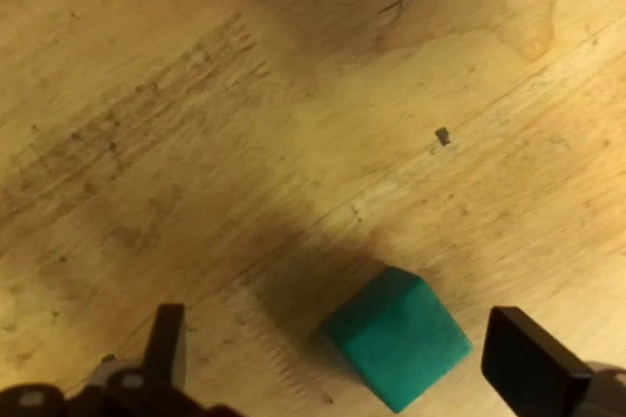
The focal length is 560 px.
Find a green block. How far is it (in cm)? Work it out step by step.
Pixel: (392, 329)
Opposite edges: (359, 291), (435, 381)
Size in the image = √((435 − 359)² + (381 − 291)²) = 118 px
Physical size ≈ 3.8 cm
Distance = focal length × physical size / size in the image = 560 × 3.8 / 118 = 18.0 cm
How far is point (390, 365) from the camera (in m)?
0.182
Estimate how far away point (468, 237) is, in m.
0.204
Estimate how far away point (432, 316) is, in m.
0.182
